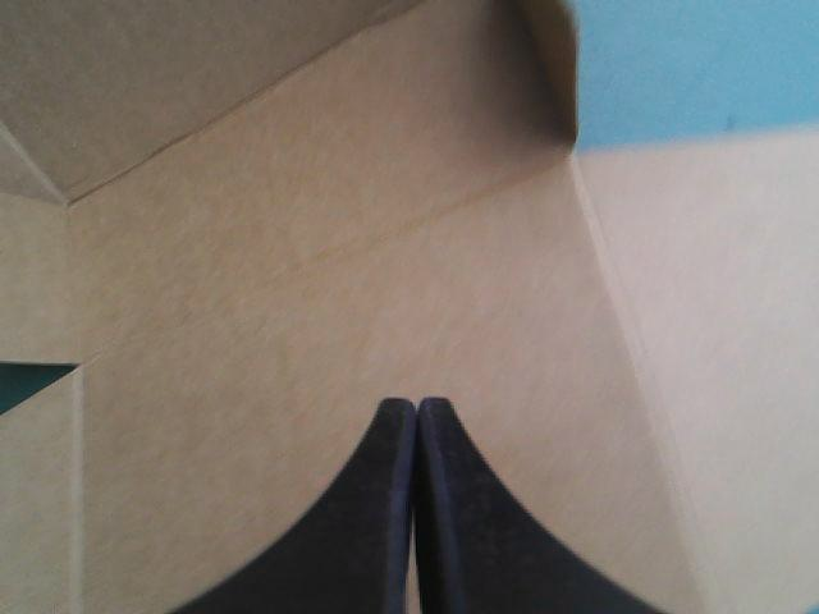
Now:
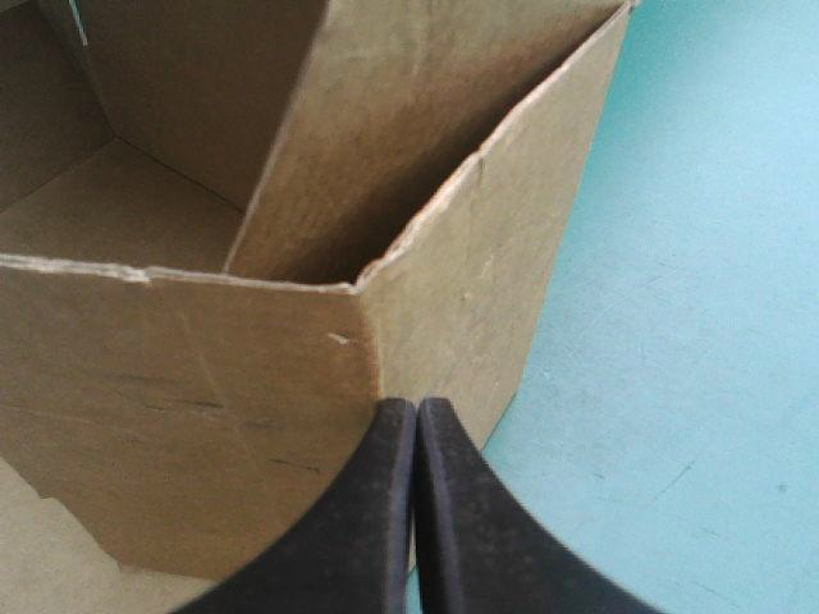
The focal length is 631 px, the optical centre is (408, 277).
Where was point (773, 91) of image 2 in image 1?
out of view
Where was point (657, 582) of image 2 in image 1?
[612, 244]
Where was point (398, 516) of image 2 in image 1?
on the gripper
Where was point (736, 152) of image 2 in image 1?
out of view
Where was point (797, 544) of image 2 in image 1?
[705, 194]
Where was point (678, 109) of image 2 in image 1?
out of view
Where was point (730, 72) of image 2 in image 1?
out of view
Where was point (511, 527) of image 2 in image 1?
on the gripper
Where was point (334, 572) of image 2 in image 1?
on the gripper
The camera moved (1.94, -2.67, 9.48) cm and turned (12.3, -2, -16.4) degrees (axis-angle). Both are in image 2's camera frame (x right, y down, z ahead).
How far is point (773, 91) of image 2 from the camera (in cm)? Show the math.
In image 1: out of view, so can't triangulate
Estimated depth ≈ 40.9 cm
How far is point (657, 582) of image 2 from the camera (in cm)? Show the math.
In image 1: (612, 244)
Lens distortion: small
Without the rotation = (612, 244) rotated by (-12.3, 2, 16.4) degrees = (623, 444)
Parallax in y = 444 − 582 = -138 px
Pixels from centre = 444 − 277 = 167 px
Depth = (focal length × move down − pixels from centre × move ahead) ÷ parallax = (631 × (-2.67) − 167 × 9.48) ÷ (-138) = (-1684.77 − 1583.16) ÷ (-138) = -3267.93 ÷ (-138) = 23.7 cm
